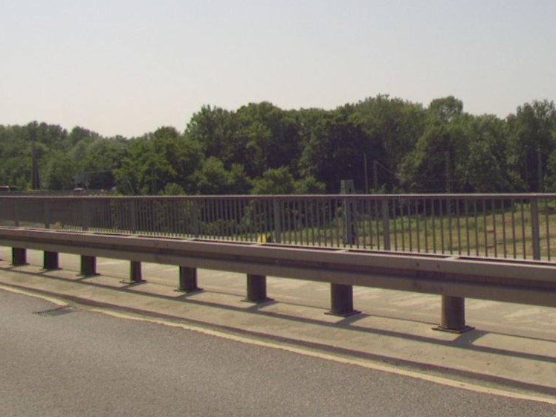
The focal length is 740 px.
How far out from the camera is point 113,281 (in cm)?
1146

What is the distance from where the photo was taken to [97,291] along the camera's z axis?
34.6ft

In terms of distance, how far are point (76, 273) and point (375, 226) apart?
5.42 m

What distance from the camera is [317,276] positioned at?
723 cm

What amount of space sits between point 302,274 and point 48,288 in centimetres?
537

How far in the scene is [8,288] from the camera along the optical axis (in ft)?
38.5

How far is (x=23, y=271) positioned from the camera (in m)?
13.4

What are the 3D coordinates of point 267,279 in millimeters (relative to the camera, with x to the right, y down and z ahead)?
(-88, 706, 7682)

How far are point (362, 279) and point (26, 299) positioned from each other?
5812mm

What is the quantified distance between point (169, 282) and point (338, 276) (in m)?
4.47

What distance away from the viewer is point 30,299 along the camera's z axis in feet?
35.1

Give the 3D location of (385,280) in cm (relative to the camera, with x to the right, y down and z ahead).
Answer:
(97, 63, 662)

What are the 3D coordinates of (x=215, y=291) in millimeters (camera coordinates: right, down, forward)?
(-793, 1038, 9876)

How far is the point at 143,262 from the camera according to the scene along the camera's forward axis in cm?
955

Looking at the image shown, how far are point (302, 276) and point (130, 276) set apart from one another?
3.72 m

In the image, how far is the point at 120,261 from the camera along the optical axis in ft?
32.4

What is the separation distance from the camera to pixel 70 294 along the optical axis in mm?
10510
